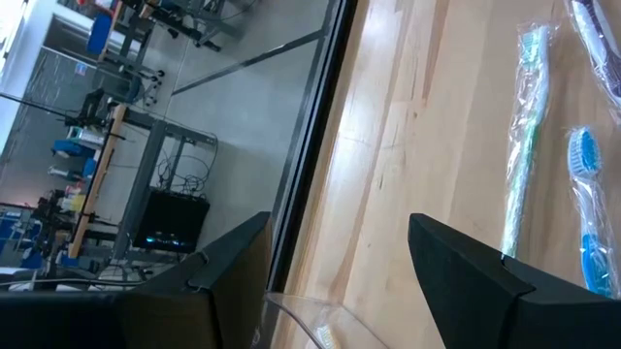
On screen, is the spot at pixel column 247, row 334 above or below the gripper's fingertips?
In the picture, the spot at pixel column 247, row 334 is below the gripper's fingertips.
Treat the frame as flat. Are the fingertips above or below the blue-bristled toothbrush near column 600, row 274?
In the frame, the fingertips are above the blue-bristled toothbrush near column 600, row 274.
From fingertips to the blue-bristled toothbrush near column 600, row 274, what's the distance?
6.7 in in a straight line.
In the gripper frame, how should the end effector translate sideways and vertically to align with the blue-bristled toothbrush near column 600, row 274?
It's 6.0 in to the right and 2.2 in down in the gripper's frame.
